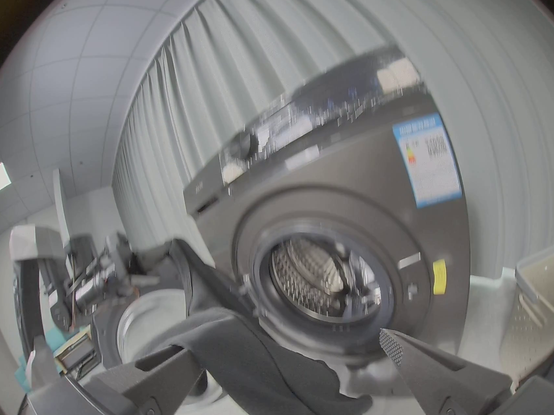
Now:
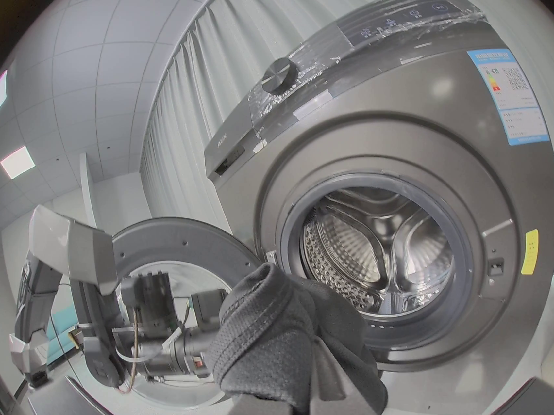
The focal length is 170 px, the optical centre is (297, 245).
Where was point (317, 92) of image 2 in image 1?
[273, 164]
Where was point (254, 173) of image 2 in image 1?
[229, 219]
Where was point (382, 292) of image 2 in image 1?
[346, 297]
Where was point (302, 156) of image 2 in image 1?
[265, 210]
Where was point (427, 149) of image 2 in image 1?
[352, 211]
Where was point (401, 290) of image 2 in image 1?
[361, 295]
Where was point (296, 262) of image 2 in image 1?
[268, 283]
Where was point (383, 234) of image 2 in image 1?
[342, 251]
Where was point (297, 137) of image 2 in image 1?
[260, 196]
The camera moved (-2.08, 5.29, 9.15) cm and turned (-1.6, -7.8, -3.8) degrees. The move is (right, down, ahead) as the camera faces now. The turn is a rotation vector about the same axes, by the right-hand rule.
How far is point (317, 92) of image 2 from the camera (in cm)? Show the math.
Same point in image 1: (273, 164)
Lens distortion: too large to triangulate
Depth ~ 17.3 cm
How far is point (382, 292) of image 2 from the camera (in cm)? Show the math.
Same point in image 1: (346, 297)
Lens distortion: too large to triangulate
Depth ~ 53.7 cm
